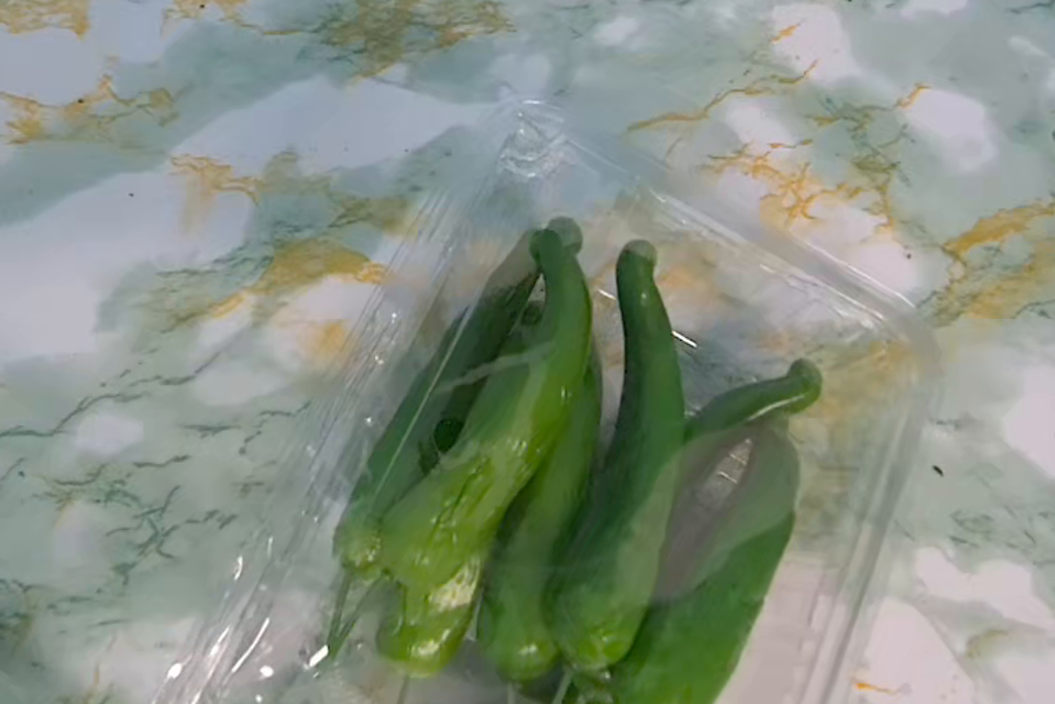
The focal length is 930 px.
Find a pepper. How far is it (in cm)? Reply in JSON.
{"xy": [599, 603], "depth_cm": 21.7}
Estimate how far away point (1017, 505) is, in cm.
28.7
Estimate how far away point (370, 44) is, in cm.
30.8
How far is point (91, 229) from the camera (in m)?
0.28
